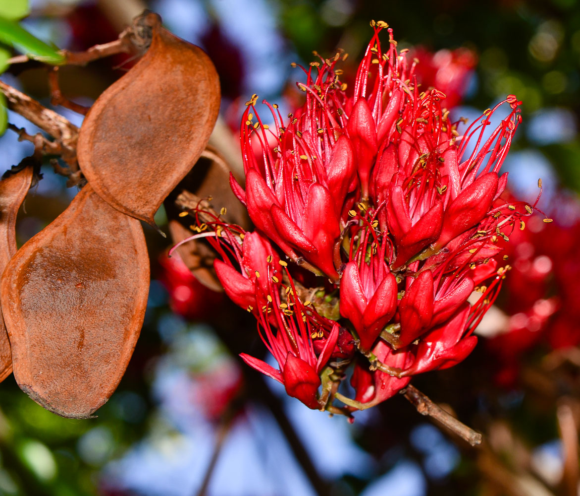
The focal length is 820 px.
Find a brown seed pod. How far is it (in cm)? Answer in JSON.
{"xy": [150, 125], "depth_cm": 21.9}
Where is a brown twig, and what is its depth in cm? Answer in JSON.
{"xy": [92, 51], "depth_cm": 24.7}
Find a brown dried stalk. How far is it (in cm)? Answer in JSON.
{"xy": [441, 415], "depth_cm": 21.2}
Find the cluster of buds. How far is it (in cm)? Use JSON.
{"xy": [367, 230], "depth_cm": 21.1}
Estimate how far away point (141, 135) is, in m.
0.218
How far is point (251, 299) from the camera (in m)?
0.221
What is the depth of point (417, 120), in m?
0.220
